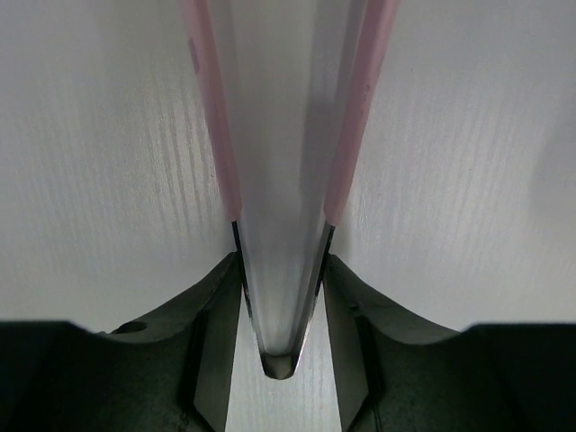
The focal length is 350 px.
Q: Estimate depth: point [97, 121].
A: ~12.6 cm
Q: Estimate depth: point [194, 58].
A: ~11.9 cm
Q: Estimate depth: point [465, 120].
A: ~13.1 cm
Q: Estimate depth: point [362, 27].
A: ~11.7 cm
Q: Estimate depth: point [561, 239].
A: ~15.4 cm
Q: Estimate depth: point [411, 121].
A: ~13.1 cm
